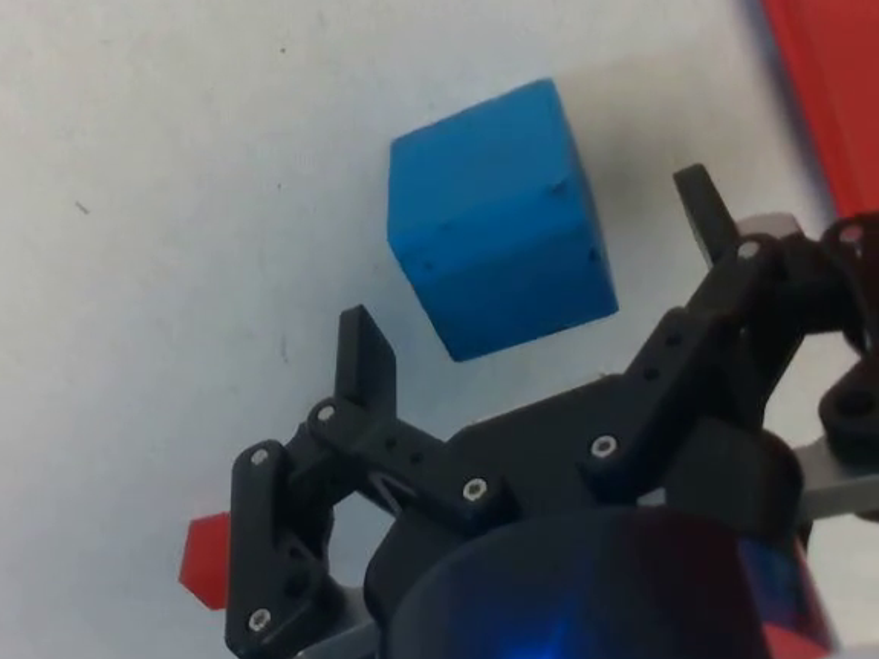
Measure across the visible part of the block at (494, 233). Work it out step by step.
True size ≈ 6.7 cm
Edges: (455, 114), (530, 339)
Size in the image = √((530 - 455)² + (339 - 114)²) = 237 px
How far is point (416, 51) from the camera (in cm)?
25.6
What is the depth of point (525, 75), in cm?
26.1
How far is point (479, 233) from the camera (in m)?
0.24
